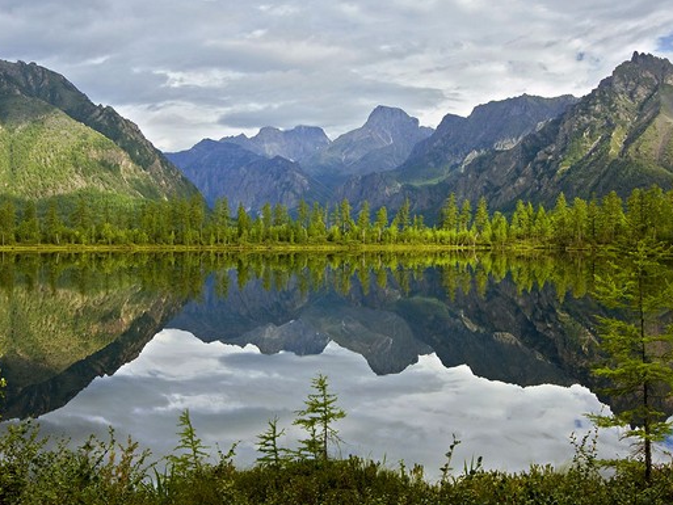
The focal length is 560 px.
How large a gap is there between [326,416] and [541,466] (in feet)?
25.7

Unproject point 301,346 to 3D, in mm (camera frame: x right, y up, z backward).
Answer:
(-2989, -8001, -47410)

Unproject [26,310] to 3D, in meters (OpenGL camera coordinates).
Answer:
(-30.39, -5.69, -55.19)

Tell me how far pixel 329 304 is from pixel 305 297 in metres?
7.73

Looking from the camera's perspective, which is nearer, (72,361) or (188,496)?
(188,496)

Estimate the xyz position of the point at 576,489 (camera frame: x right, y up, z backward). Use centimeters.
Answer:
(526, -520, -1228)

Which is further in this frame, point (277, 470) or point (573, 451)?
point (573, 451)

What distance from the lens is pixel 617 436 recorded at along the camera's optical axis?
2331 cm

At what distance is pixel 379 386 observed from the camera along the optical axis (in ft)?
105

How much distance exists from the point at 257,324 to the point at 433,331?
18.0 metres

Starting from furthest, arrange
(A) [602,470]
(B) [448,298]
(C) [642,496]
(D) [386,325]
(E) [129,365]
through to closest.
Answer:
(B) [448,298]
(D) [386,325]
(E) [129,365]
(A) [602,470]
(C) [642,496]

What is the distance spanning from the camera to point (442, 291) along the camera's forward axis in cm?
7896

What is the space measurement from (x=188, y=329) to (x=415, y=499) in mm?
43850

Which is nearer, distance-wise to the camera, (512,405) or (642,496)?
(642,496)

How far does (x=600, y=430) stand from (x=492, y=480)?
40.3 ft

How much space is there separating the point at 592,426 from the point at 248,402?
16.1 meters

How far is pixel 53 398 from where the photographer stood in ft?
98.2

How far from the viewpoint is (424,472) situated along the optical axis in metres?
18.4

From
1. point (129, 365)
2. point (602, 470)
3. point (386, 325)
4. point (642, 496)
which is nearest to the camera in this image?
point (642, 496)

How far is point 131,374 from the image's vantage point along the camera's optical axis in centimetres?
3557

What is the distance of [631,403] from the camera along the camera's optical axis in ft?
96.9

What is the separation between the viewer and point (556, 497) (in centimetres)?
993

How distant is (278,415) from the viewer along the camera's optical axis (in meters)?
25.9
